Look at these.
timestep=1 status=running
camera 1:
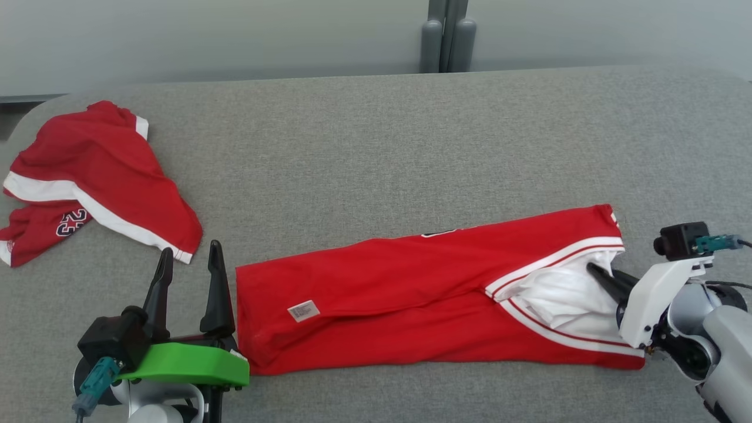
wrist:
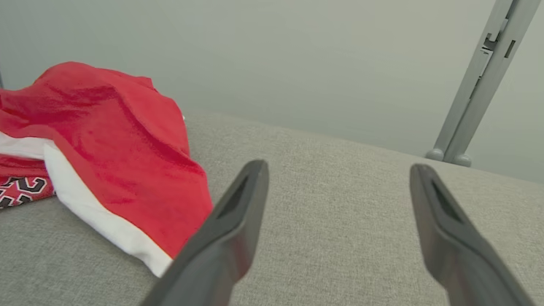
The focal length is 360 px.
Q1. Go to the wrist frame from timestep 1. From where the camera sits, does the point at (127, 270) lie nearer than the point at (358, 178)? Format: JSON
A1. {"answer": true}

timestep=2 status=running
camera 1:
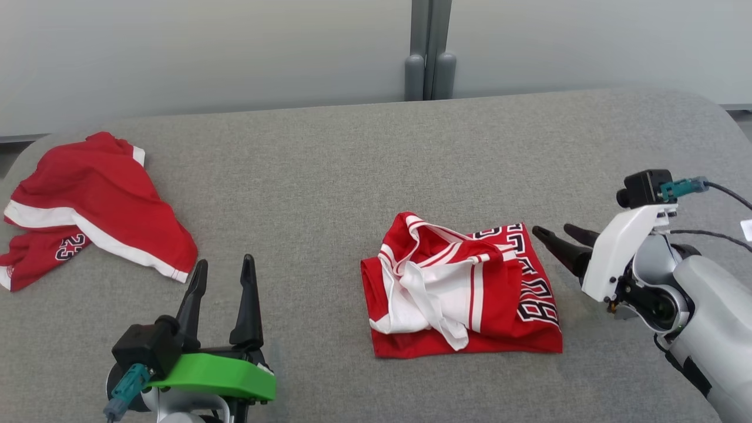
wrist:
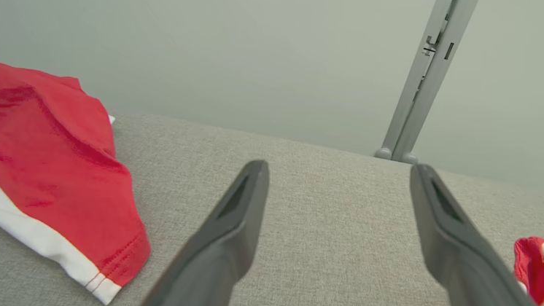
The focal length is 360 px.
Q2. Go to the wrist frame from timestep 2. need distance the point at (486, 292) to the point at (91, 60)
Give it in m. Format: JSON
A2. {"answer_m": 0.795}

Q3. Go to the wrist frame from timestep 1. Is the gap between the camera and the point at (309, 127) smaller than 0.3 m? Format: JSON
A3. {"answer": false}

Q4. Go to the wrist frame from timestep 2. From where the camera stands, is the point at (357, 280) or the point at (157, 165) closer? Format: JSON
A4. {"answer": "point at (357, 280)"}

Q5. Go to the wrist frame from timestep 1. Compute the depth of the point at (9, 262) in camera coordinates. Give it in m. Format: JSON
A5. {"answer_m": 0.242}

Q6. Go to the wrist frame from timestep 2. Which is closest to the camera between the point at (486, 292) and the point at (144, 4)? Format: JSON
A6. {"answer": "point at (486, 292)"}

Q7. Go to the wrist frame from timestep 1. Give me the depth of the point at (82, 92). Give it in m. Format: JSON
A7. {"answer_m": 0.320}

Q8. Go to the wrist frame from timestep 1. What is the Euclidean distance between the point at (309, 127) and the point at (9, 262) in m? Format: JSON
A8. {"answer_m": 0.579}

